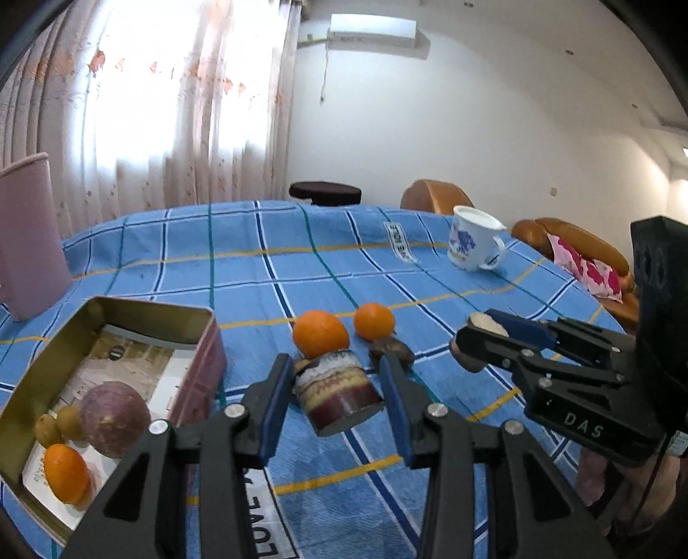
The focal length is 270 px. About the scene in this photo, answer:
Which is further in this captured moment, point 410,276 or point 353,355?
point 410,276

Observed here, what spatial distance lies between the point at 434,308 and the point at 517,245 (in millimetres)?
325

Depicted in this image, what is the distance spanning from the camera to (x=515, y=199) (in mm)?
2157

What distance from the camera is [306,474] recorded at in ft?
0.43

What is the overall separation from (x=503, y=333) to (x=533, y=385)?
0.07 metres

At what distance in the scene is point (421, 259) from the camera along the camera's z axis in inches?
17.37

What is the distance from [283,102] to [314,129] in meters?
0.43

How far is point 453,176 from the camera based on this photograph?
7.223 ft

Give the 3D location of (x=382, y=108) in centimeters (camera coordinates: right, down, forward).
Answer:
(42.7, -174.4, 199.0)

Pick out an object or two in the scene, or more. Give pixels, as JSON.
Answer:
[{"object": "open tin box", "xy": [56, 353]}, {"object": "purple fruit", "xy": [114, 419]}]

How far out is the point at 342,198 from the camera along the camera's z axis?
6.554 ft

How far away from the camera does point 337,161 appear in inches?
91.37

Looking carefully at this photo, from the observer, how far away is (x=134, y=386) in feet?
0.51

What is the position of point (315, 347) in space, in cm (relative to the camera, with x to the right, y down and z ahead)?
(-1.6, 4.0, 19.3)

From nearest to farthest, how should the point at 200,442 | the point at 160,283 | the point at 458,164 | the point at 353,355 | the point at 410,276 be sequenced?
the point at 200,442 → the point at 353,355 → the point at 160,283 → the point at 410,276 → the point at 458,164

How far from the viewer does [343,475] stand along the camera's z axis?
0.13 metres

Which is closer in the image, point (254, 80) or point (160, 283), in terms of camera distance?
point (160, 283)

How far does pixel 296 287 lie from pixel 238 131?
179.0 centimetres
